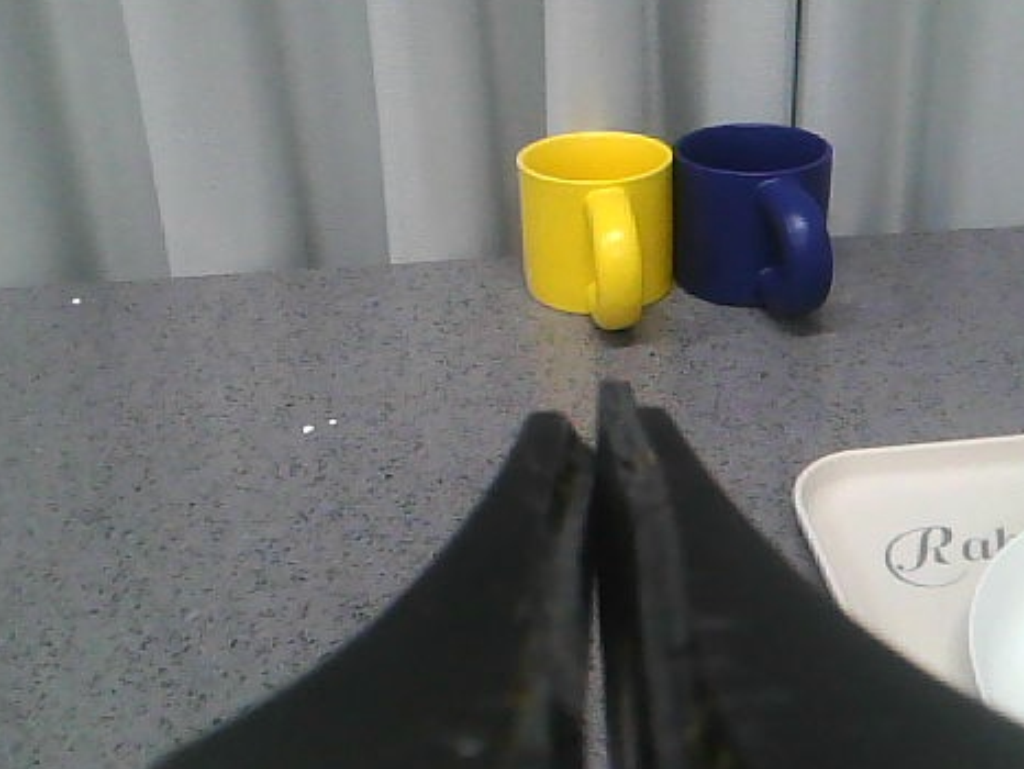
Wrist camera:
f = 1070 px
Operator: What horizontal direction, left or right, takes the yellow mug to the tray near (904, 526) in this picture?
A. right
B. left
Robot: A
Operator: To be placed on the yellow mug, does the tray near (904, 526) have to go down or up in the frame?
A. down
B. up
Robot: B
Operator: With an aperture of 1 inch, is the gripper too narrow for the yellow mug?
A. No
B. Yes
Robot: B
